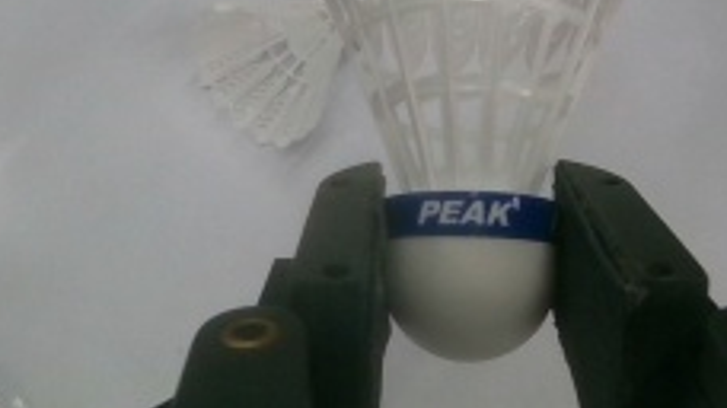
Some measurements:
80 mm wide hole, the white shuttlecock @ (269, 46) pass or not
yep
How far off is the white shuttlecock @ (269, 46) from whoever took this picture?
0.314 m
